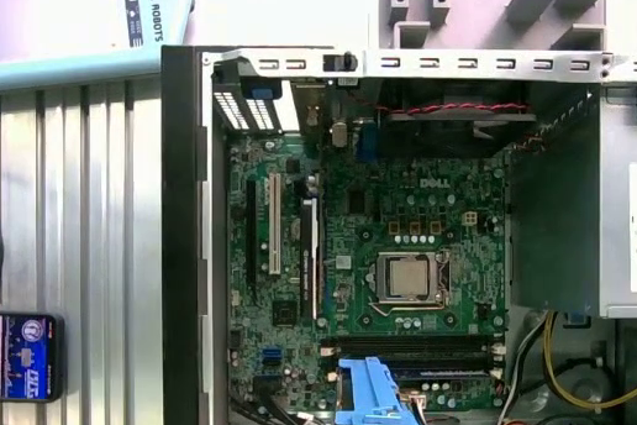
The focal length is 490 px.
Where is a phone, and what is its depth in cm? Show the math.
Location: (6, 353)
Endpoints: (6, 313), (6, 400)
Size in pixels = 400 - 313 = 87 px
Physical size ≈ 7.7 cm
Depth = focal length * physical size / size in pixels = 490 * 7.7 / 87 = 43.4 cm
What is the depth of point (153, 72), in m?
0.411
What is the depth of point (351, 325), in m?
0.428
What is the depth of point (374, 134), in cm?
39.8
